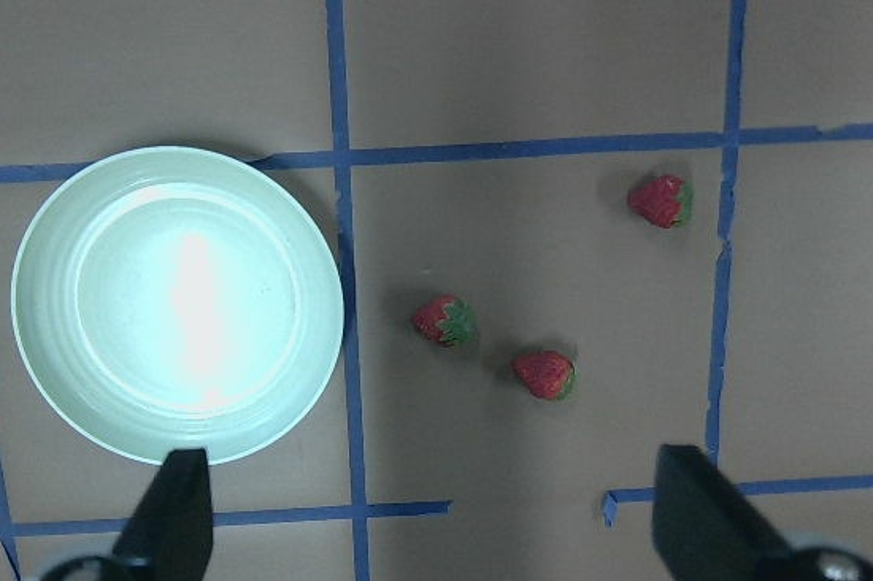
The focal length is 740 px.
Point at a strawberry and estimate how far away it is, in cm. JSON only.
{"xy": [662, 202], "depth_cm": 43.3}
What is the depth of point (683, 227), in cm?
46.6
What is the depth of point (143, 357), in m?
0.468
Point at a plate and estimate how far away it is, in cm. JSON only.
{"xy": [180, 302], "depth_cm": 46.2}
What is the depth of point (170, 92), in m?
0.439
